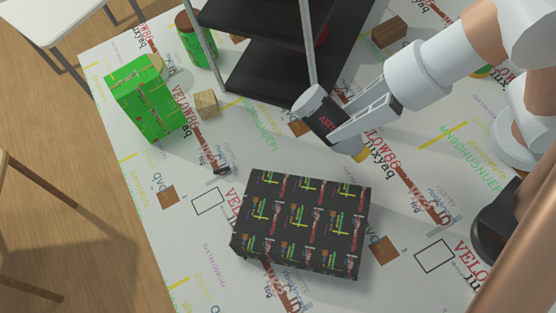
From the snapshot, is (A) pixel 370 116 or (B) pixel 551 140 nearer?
(A) pixel 370 116

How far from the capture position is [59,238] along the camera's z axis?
5.963 feet

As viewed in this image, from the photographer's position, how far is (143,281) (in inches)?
66.16

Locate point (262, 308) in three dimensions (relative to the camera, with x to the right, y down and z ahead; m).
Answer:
(-0.025, 0.253, 0.748)

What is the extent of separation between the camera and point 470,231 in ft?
2.469

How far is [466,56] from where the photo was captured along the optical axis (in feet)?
1.697

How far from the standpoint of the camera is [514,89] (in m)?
0.735

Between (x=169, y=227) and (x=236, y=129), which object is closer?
(x=169, y=227)

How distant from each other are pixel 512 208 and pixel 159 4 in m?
2.184

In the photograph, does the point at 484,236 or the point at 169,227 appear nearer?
the point at 484,236

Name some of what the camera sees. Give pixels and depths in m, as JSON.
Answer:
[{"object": "jar", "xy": [193, 40], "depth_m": 0.933}, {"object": "cube", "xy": [206, 104], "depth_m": 0.912}, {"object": "bolt", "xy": [226, 168], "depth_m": 0.867}, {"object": "block", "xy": [389, 31], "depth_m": 0.941}]

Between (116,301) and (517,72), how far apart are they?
148.9cm

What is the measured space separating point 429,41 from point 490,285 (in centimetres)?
29.0

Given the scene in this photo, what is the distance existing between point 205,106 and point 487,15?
568 millimetres

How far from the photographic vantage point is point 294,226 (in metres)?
0.738

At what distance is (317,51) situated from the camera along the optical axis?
97.2cm

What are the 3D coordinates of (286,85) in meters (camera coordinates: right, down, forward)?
(0.019, -0.148, 0.941)

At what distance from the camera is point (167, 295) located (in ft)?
5.383
